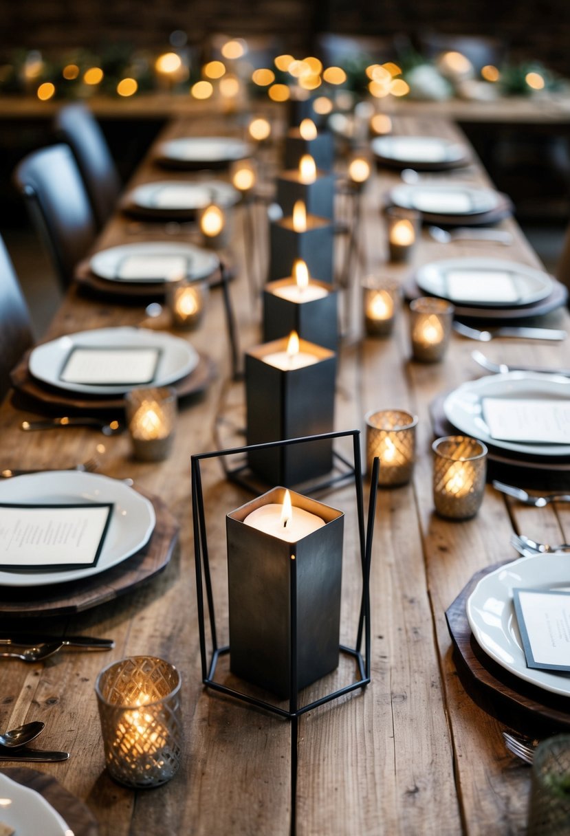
Query: Let me check the distance from the square metal candle pillar at pixel [284, 591] to the white dinner plate at pixel [117, 339]. (Unit: meters)
Result: 0.90 m
Query: Could you estimate how far point [52, 159] is from the camera (meters)?
Result: 2.91 m
Query: In this picture, how far from the camera is the square metal candle pillar at pixel [284, 591] (meters)?
Result: 1.29 m
Query: Give me the range from the camera to the black metal candle holder at pixel [293, 658]. (Unit: meters)
Result: 1.28 m
Query: From this vantage point, how far off is the white dinner plate at pixel [117, 339] (meters)?
Result: 2.10 m
Query: What is the direct line distance between the textured glass votive at pixel [140, 720] and the black metal candle holder at pixel [293, 658] (meters)?
Result: 0.15 m
